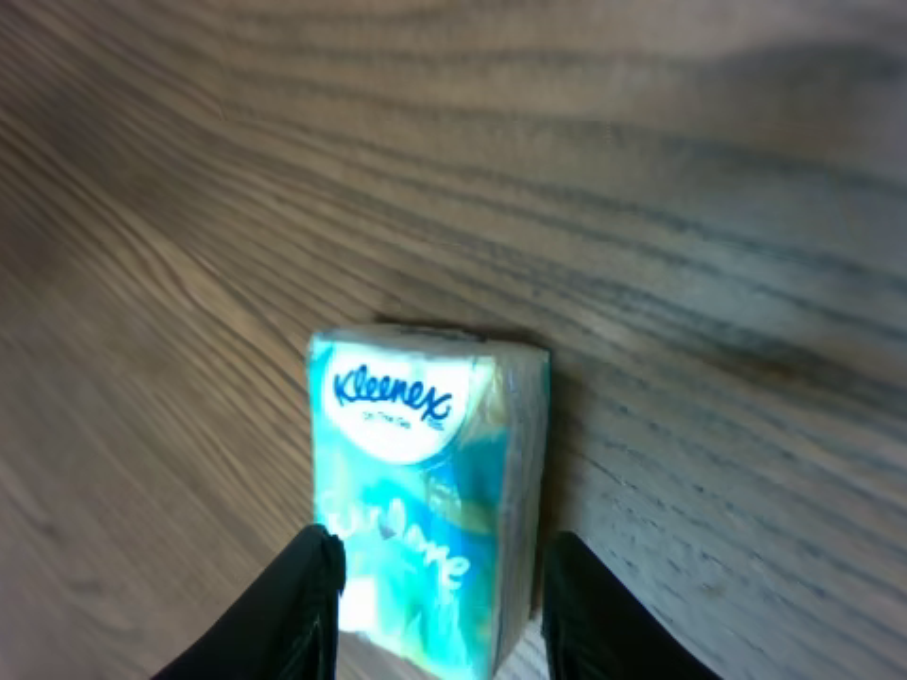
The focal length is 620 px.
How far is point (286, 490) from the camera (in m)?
0.193
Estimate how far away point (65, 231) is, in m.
0.239
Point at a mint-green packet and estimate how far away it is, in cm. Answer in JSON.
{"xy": [429, 397], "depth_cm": 12.5}
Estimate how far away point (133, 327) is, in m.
0.224
